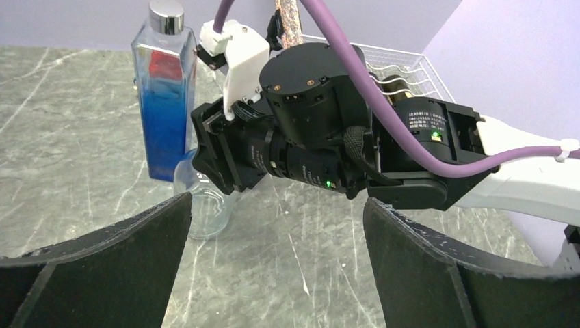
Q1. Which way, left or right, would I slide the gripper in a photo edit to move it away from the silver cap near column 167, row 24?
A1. right

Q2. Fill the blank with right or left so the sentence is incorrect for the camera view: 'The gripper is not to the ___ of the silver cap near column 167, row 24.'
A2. right

